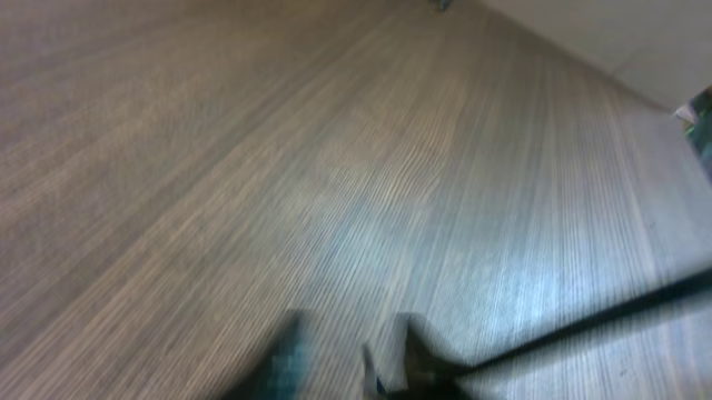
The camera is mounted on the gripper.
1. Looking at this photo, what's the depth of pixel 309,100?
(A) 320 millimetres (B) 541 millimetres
A
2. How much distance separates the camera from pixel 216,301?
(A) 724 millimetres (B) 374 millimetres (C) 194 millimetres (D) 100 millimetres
C
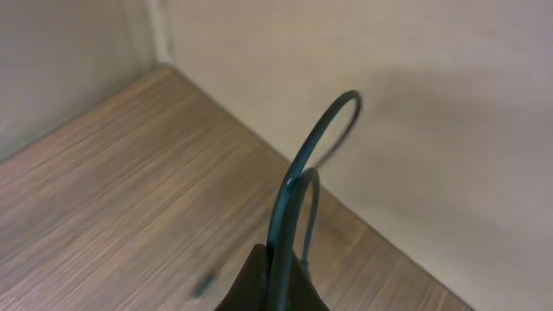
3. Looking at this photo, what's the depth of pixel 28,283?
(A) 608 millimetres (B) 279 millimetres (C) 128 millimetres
B
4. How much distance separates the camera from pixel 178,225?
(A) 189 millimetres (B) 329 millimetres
B
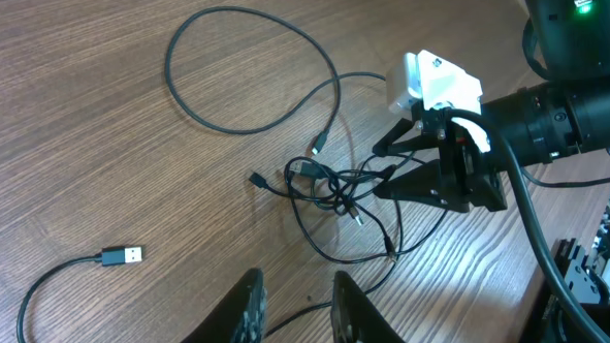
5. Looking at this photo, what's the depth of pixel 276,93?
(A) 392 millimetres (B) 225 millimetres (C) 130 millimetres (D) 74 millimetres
A
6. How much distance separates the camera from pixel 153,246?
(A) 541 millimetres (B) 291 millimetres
B
